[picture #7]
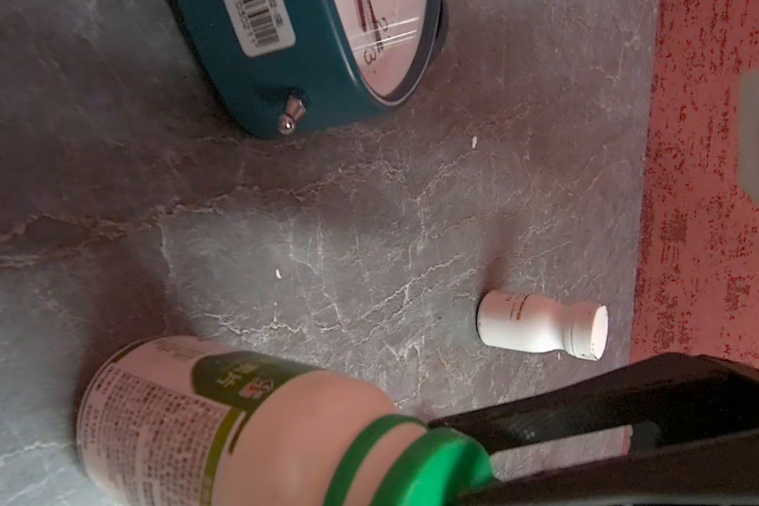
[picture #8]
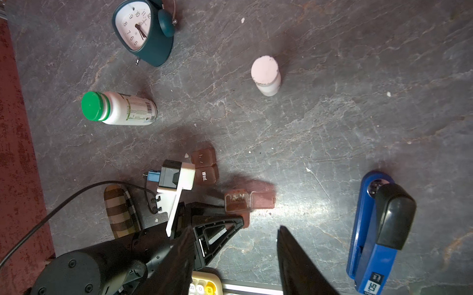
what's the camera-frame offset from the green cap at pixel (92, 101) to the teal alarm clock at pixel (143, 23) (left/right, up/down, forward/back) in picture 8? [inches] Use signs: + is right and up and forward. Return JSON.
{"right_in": 2.1, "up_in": 5.1, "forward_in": 1.4}

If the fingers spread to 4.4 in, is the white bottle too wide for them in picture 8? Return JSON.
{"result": false}

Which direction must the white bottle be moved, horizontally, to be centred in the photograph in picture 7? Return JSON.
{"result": "left"}

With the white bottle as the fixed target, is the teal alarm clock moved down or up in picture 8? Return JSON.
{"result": "down"}

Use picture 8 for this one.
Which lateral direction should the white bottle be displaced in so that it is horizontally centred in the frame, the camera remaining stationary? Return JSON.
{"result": "right"}

